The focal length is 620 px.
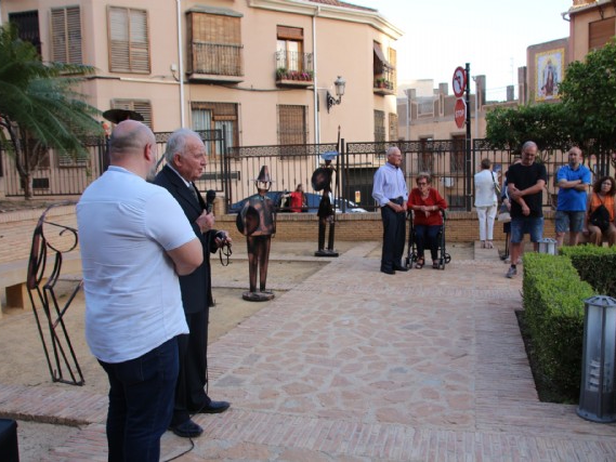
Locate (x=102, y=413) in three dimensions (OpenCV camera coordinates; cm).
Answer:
(-147, 131, 446)

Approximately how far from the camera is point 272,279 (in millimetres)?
9590

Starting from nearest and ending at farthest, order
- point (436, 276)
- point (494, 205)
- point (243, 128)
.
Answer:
point (436, 276) → point (494, 205) → point (243, 128)

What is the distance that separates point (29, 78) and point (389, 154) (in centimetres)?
627

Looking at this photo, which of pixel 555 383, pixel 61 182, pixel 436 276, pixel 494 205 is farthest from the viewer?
pixel 61 182

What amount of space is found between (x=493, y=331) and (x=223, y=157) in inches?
405

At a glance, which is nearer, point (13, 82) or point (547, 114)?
point (13, 82)

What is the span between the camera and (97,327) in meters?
2.81

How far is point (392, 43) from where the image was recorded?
2921 centimetres

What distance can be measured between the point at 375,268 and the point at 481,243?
128 inches

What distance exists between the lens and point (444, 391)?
475 cm

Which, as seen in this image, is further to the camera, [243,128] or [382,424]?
[243,128]

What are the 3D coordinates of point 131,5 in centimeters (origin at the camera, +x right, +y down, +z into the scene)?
(-599, -765, 2116)

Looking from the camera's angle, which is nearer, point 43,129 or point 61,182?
point 43,129

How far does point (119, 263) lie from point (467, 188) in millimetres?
11790

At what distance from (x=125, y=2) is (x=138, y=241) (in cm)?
2067

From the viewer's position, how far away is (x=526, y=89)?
37.3 metres

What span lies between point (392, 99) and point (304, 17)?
707 cm

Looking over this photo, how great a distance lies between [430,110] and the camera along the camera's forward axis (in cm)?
4668

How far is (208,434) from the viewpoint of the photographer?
161 inches

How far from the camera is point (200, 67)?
2207 cm

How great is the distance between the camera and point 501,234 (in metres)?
13.0

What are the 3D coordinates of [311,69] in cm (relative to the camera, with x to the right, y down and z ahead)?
(13, -640, 2460)
